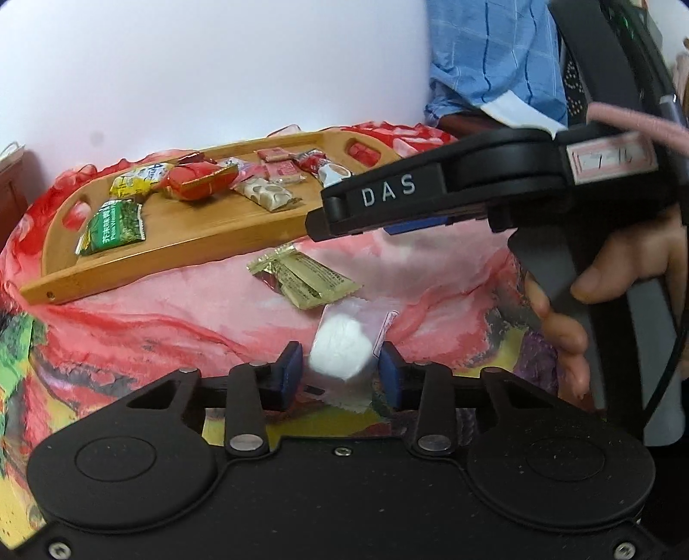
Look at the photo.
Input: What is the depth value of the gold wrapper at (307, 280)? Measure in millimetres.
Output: Approximately 200 mm.
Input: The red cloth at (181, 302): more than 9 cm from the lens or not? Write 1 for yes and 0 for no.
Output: 1
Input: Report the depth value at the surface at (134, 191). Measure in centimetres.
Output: Roughly 30.9 cm.
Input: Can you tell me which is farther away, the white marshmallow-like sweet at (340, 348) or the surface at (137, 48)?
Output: The surface at (137, 48) is more distant.
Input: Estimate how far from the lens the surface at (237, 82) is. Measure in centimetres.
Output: Estimated at 55.3 cm.
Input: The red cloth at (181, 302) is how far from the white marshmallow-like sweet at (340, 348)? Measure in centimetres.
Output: Estimated: 12.2 cm.
